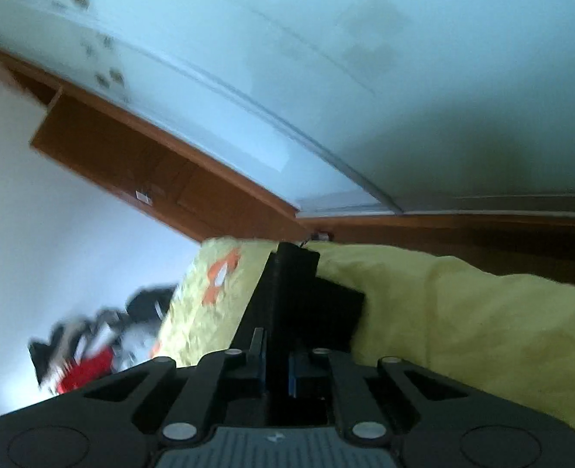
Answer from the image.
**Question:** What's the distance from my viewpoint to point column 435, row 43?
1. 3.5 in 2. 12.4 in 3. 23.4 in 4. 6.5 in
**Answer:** 2

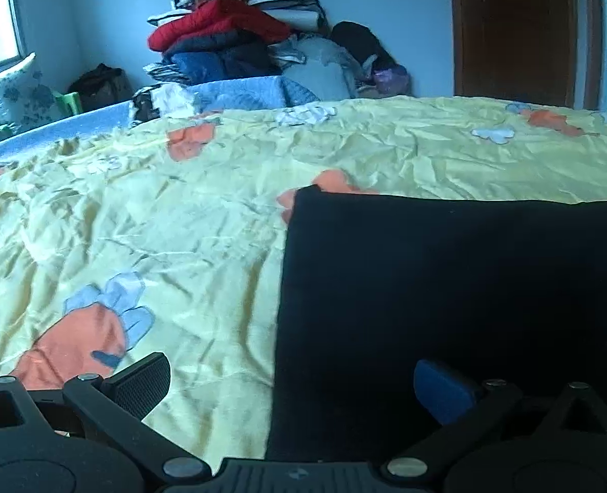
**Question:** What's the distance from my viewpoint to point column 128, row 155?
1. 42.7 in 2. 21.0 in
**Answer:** 2

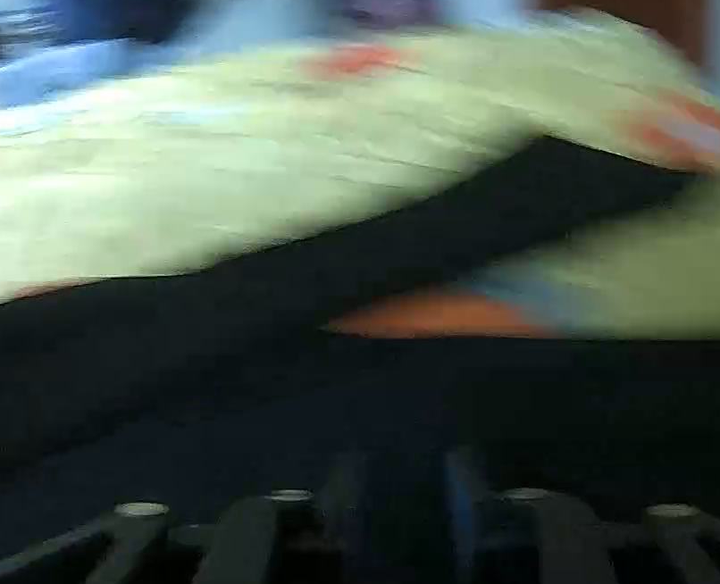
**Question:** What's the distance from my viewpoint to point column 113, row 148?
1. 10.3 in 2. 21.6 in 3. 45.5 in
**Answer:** 2

